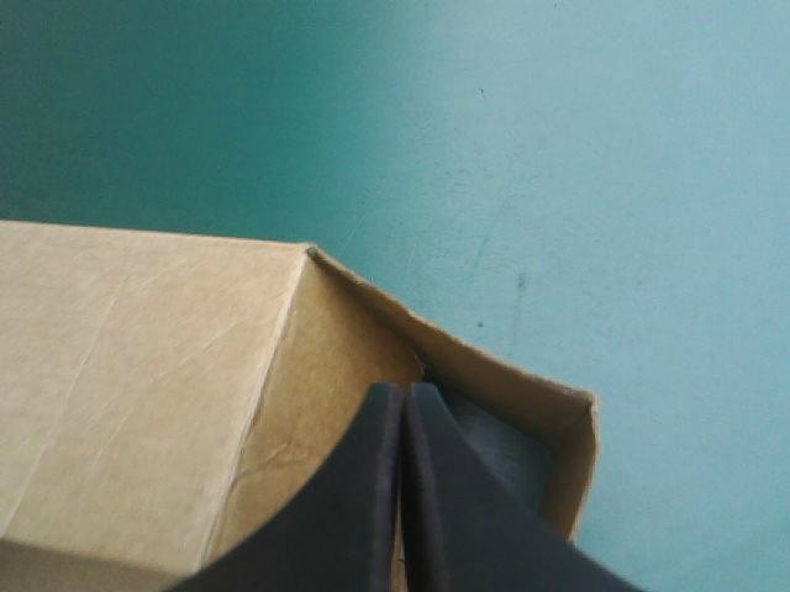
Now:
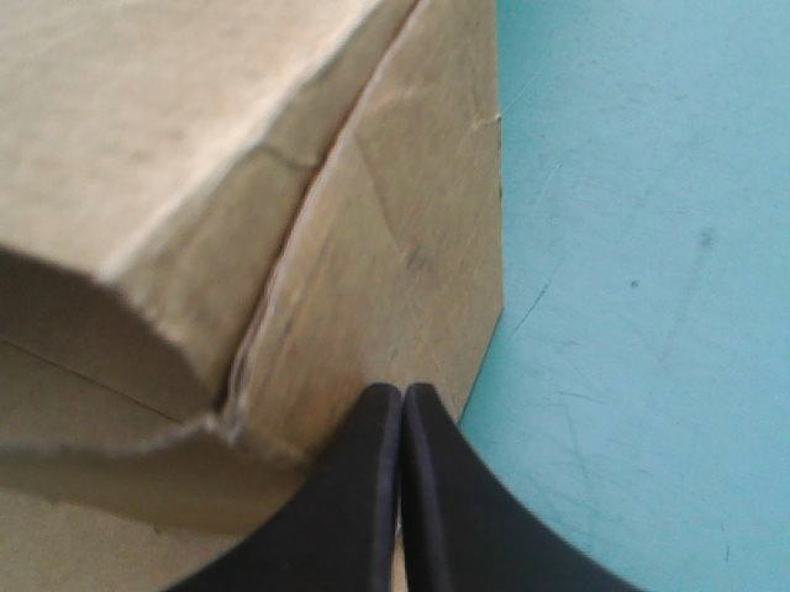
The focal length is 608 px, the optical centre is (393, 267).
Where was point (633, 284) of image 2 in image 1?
[480, 324]
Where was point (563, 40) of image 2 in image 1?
[402, 142]
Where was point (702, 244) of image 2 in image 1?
[520, 286]
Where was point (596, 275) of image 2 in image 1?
[455, 323]
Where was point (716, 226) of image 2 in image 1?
[527, 271]
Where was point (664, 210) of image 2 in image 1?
[492, 265]
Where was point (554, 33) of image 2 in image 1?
[395, 138]
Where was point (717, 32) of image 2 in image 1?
[508, 119]
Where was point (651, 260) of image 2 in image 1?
[488, 305]
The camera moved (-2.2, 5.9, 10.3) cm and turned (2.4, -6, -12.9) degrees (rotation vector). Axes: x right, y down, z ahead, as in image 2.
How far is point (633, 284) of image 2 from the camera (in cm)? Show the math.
Same point in image 1: (480, 324)
Lens distortion: small
Corrected for the turn = (480, 324) rotated by (-2.4, 6, 12.9) degrees = (528, 377)
Disparity in x = 528 - 633 = -105 px
Pixels from centre = 528 - 393 = 135 px
Depth = (focal length * move right - pixels from centre * move ahead) / disparity = (608 * (-2.2) - 135 * 10.3) / (-105) = (-1337.6 - 1390.5) / (-105) = -2728.1 / (-105) = 26.0 cm
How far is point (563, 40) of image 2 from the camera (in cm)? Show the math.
Same point in image 1: (402, 142)
Lens distortion: small
Corrected for the turn = (402, 142) rotated by (-2.4, 6, 12.9) degrees = (490, 179)
Disparity in y = 179 - 40 = 139 px
Pixels from centre = 179 - 267 = -88 px
Depth = (focal length * move down - pixels from centre * move ahead) / disparity = (608 * 5.9 - (-88) * 10.3) / 139 = (3587.2 - (-906.4)) / 139 = 4493.6 / 139 = 32.3 cm
